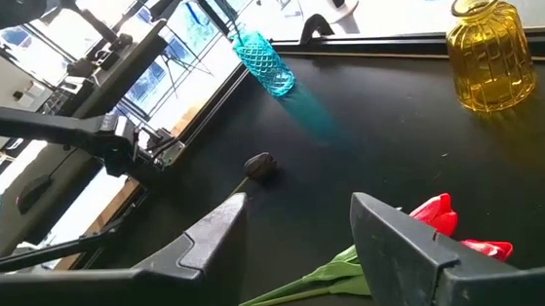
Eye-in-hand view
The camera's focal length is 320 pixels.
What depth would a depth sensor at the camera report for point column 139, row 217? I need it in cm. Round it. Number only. 62
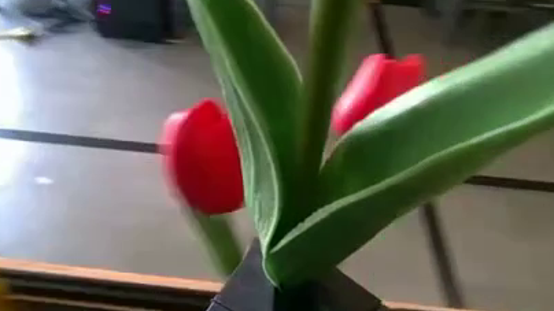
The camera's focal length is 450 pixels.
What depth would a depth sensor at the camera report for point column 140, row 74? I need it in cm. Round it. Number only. 257
